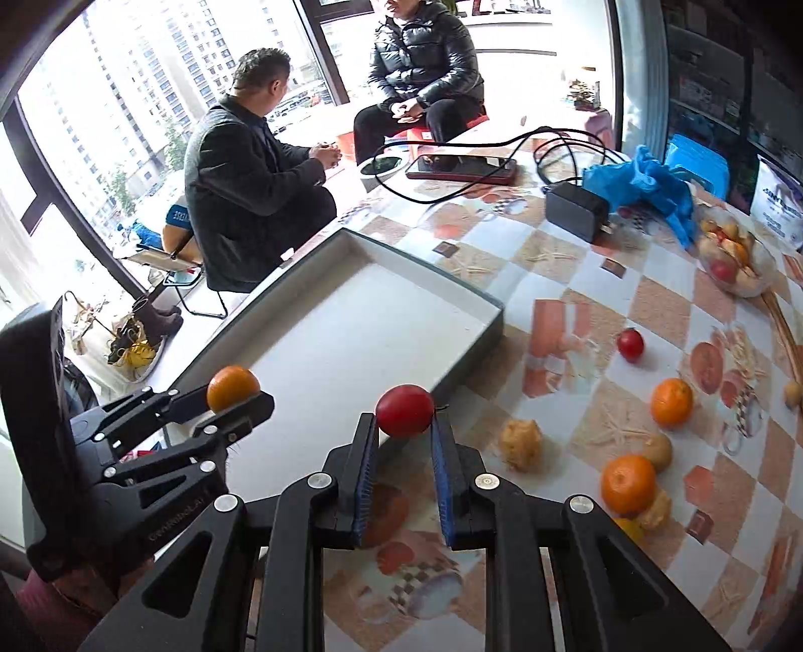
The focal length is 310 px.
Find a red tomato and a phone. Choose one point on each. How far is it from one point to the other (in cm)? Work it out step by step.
Red tomato: pixel (404, 411), depth ≈ 11.9 cm
Phone: pixel (461, 167), depth ≈ 39.2 cm
Offset across the image ≈ 29.2 cm
Depth offset = 39.2 − 11.9 = 27.3 cm
Straight-line distance = √(offset across the image² + depth offset²) = √(29.2² + 27.3²) = 40.0 cm
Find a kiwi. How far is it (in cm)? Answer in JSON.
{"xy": [658, 450], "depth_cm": 13.9}
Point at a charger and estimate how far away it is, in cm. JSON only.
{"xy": [576, 209], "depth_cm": 25.7}
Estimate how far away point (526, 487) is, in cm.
17.3
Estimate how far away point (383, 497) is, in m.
0.193
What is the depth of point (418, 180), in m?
0.412
